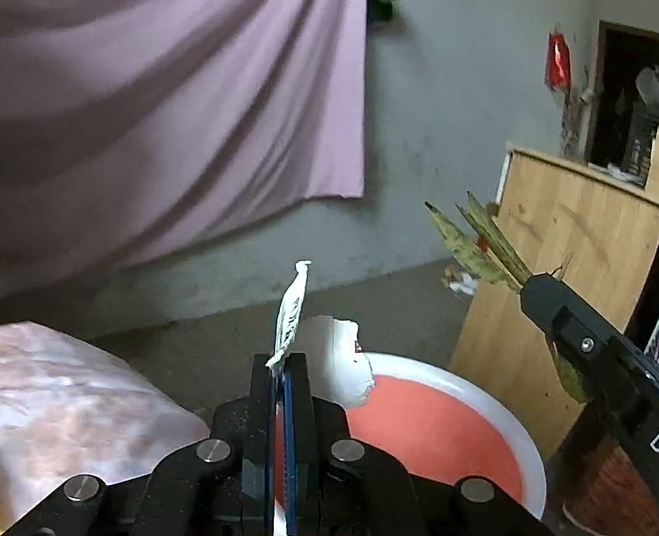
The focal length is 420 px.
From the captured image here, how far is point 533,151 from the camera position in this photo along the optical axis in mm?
856

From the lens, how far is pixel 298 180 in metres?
1.331

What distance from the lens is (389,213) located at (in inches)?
68.94

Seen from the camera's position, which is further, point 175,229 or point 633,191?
point 175,229

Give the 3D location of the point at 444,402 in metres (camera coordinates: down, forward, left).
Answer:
(0.148, 0.445, -0.131)

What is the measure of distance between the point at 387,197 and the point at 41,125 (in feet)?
4.261

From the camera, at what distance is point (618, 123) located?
3.393 metres

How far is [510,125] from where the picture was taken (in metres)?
2.249

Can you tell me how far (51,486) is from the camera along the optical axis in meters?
0.185

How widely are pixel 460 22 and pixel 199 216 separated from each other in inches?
57.62

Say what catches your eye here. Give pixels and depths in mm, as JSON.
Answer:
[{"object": "red basin", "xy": [443, 379], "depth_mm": 450}, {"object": "white paper scrap", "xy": [290, 321], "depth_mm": 128}]

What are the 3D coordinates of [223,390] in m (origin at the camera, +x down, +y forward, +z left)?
(0.330, 1.070, 0.277)

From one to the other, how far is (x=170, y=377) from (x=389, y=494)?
3.670ft

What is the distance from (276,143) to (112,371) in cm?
98.9

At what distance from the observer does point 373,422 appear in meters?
0.460

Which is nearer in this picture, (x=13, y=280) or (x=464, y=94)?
(x=13, y=280)

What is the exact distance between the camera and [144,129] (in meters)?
0.933

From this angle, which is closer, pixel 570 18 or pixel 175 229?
pixel 175 229
